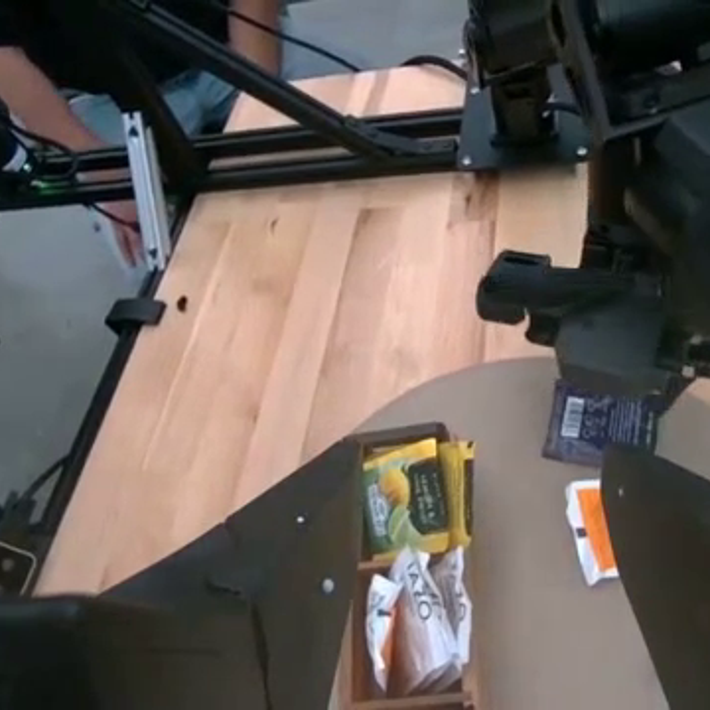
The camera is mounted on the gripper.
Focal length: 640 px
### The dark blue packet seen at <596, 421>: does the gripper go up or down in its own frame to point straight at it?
down

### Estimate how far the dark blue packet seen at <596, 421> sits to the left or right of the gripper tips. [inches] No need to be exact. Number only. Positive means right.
4

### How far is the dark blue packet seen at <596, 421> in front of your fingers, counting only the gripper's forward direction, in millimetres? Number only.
317

